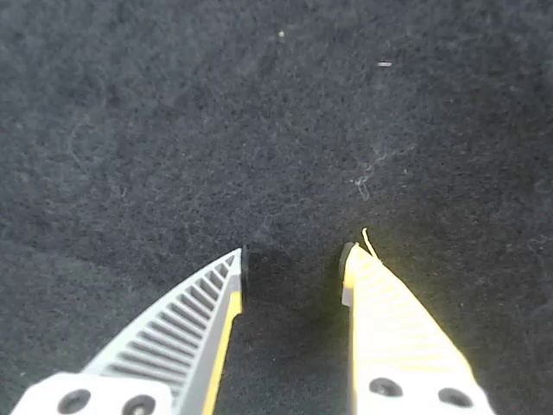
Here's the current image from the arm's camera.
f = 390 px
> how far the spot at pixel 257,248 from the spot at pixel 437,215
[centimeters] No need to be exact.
6
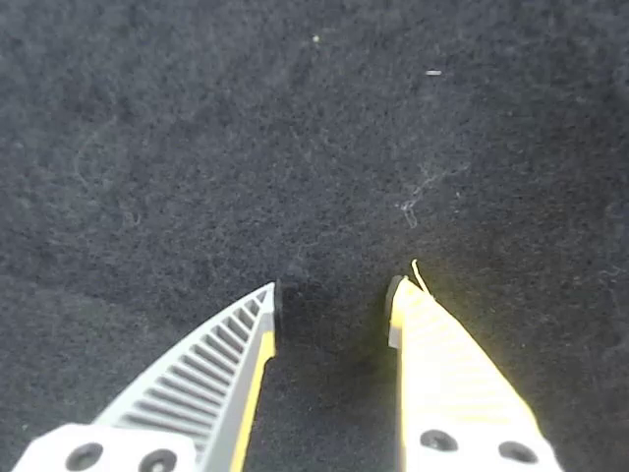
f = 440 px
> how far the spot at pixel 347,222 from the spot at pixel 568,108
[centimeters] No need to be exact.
7
